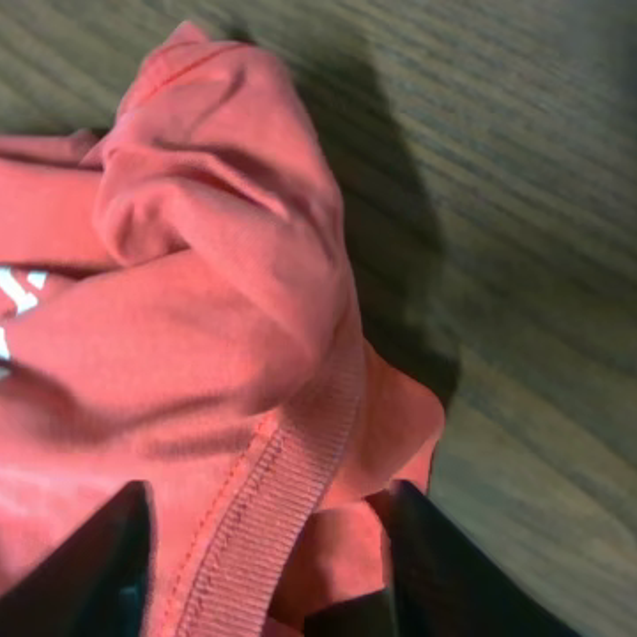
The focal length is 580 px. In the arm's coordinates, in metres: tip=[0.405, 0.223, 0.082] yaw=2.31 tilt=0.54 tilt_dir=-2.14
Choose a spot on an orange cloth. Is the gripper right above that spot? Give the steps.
Orange cloth: pixel (53, 338)
Going straight down, the gripper lands at: (292, 487)
Offset right in the image ≈ -0.070 m
Offset up in the image ≈ 0.034 m
Image right, in the arm's axes = (cos(yaw), sin(yaw)) = (cos(2.31), sin(2.31)) = (-0.674, 0.739)
Image up, in the arm's axes = (-sin(yaw), cos(yaw)) = (-0.739, -0.674)
Move = offset right * image right + offset up * image up = -0.070 * (-0.674, 0.739) + 0.034 * (-0.739, -0.674) = (0.022, -0.075) m
New position = tip + move = (0.405, 0.223) + (0.022, -0.075) = (0.427, 0.148) m
Length of the move = sqrt(0.022^2 + (-0.075)^2) = 0.078 m
Lined up (within 0.02 m)? 0.078 >= 0.02, so no
